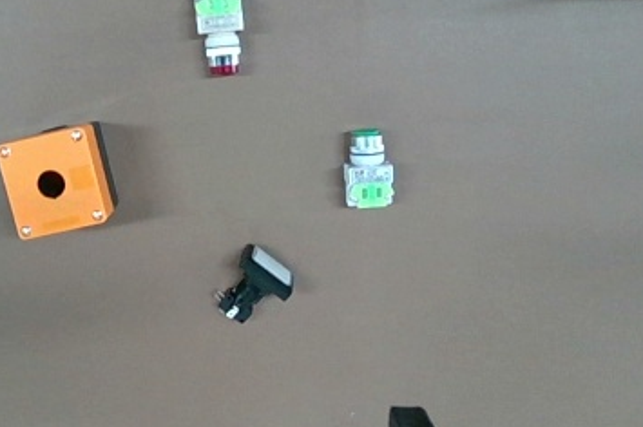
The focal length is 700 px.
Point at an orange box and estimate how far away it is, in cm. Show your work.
Position in the image: (57, 176)
Edges: (7, 194), (107, 169)
Apparent size = sqrt((107 - 7)^2 + (194 - 169)^2) = 103 px
Physical size ≈ 8.0 cm
Distance from the camera = focal length * physical size / apparent size = 700 * 8.0 / 103 = 54.4 cm
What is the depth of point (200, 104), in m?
0.596
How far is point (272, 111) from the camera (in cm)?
59.7
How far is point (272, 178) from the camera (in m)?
0.605
